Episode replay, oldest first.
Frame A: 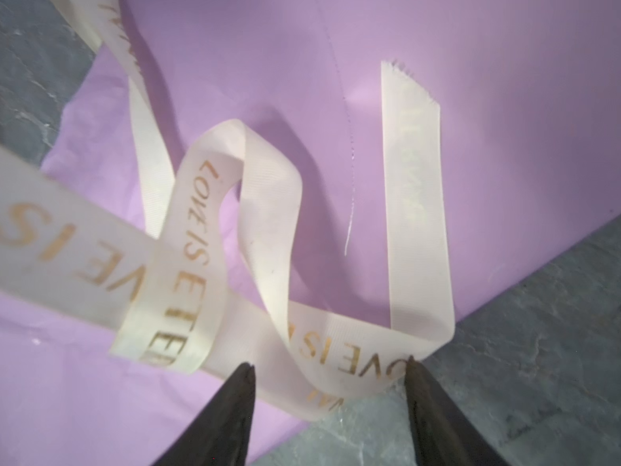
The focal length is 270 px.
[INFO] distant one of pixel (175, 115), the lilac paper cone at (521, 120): pixel (175, 115)
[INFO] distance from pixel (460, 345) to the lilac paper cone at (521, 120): 4.2 inches
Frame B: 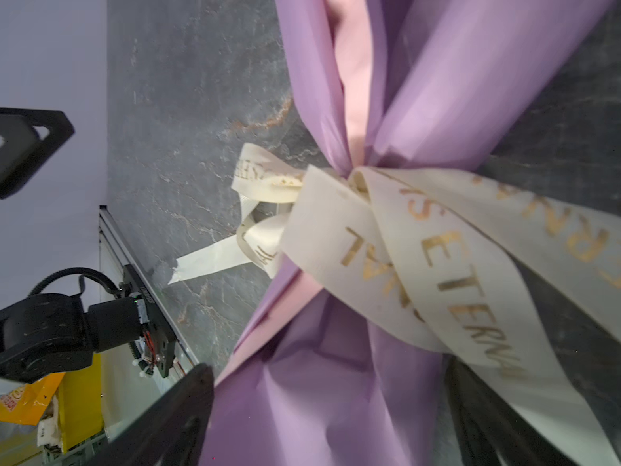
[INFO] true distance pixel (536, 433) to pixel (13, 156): 11.3 inches
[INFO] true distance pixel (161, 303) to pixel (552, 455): 16.8 inches
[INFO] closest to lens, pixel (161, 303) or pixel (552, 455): pixel (552, 455)
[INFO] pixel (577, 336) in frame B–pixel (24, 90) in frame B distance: 28.7 inches
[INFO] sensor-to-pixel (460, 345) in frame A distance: 5.5 inches
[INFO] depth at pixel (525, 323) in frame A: 5.2 inches
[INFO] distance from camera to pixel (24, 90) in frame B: 18.6 inches
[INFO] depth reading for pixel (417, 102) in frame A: 4.5 inches
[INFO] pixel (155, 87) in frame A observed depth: 5.5 inches
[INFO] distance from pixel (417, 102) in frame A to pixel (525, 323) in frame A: 4.7 inches
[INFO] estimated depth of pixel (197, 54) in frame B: 10.3 inches
